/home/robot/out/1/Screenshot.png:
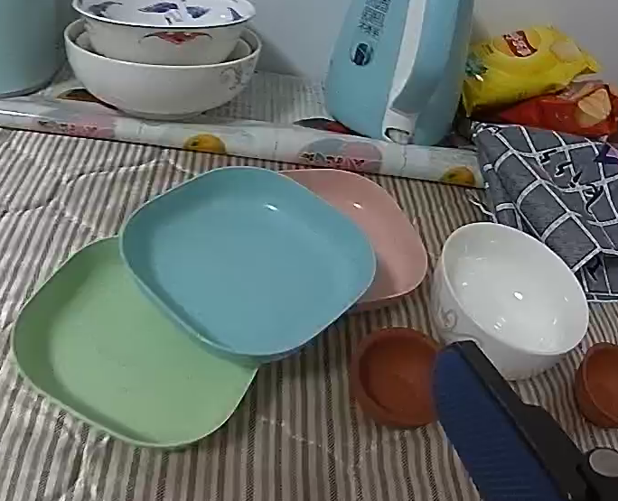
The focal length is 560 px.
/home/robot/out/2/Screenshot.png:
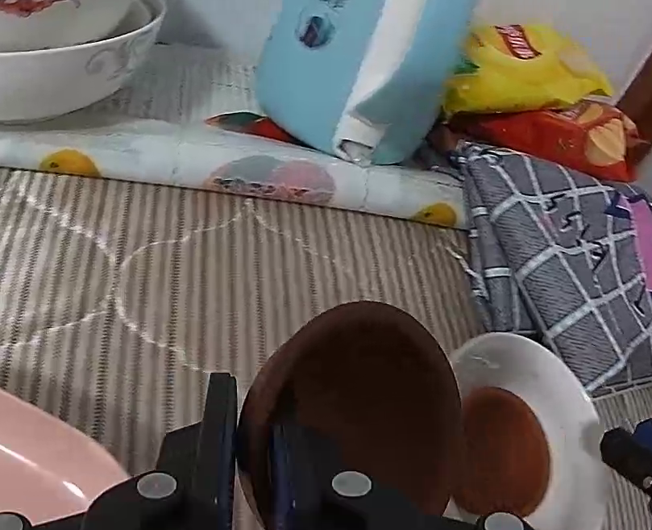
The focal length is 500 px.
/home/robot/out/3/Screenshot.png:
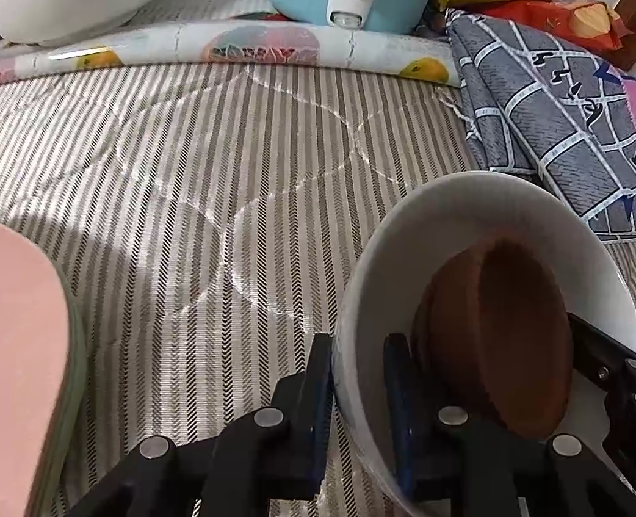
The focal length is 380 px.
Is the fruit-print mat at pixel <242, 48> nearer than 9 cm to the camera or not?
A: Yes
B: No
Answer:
B
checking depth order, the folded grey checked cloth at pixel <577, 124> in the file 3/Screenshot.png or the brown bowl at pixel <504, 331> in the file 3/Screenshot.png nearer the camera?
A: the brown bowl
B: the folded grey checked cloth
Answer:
A
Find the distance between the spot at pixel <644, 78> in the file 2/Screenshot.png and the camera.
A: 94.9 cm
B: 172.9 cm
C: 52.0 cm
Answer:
C
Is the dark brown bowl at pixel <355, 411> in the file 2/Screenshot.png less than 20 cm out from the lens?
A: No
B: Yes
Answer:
B
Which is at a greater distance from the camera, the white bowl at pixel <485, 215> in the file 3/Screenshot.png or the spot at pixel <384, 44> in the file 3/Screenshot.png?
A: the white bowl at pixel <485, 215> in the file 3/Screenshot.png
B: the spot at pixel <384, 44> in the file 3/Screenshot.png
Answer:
B
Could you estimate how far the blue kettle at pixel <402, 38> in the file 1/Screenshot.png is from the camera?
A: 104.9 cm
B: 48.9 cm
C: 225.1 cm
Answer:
B
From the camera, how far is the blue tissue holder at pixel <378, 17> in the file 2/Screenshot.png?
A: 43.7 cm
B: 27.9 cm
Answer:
B
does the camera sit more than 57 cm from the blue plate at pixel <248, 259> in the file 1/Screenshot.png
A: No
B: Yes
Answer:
A
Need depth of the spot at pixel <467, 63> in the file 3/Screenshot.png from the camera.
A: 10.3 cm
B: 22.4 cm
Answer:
B
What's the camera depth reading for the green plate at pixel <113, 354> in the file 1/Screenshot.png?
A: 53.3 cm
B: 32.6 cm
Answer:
B
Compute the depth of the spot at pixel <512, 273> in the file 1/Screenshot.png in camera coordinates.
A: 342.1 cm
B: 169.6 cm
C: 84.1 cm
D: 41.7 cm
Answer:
D
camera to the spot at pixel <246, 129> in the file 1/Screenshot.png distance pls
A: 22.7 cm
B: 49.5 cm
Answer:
B
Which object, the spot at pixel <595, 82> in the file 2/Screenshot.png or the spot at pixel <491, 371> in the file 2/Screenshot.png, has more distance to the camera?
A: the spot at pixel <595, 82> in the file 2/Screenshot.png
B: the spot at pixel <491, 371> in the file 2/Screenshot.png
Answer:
A
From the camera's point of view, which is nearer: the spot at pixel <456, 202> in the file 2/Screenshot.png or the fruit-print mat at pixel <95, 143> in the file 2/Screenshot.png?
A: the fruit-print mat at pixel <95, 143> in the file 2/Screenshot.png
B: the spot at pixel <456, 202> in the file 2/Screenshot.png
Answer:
A
